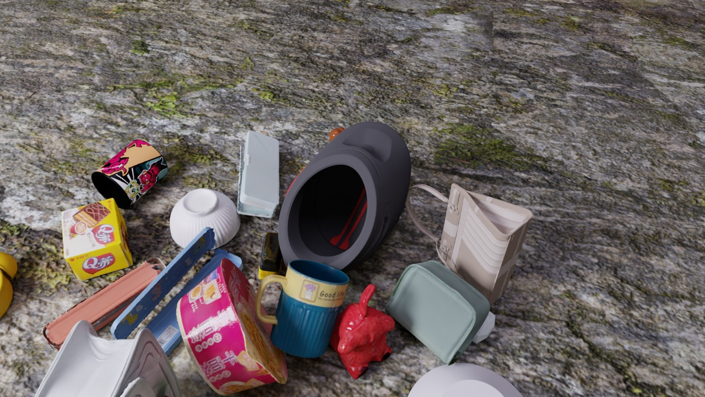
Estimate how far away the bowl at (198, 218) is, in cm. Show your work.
Opposite edges: (169, 219), (240, 219)
Real size ≈ 11.9 cm
Apparent size = 240 - 169 = 71 px
Focal length ≈ 510 px
Distance = focal length × real size / apparent size = 510 × 11.9 / 71 = 85.5 cm
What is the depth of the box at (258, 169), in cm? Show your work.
Opposite edges: (262, 133), (257, 216)
Real size ≈ 15.2 cm
Apparent size = √((262 - 257)² + (216 - 133)²) = 83 px
Distance = focal length × real size / apparent size = 510 × 15.2 / 83 = 93.4 cm
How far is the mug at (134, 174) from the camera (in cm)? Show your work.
Opposite edges: (103, 197), (156, 149)
Real size ≈ 12.8 cm
Apparent size = √((156 - 103)² + (197 - 149)²) = 72 px
Distance = focal length × real size / apparent size = 510 × 12.8 / 72 = 90.7 cm
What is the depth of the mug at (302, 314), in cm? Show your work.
Opposite edges: (313, 261), (282, 351)
Real size ≈ 12.5 cm
Apparent size = √((313 - 282)² + (351 - 261)²) = 95 px
Distance = focal length × real size / apparent size = 510 × 12.5 / 95 = 67.1 cm
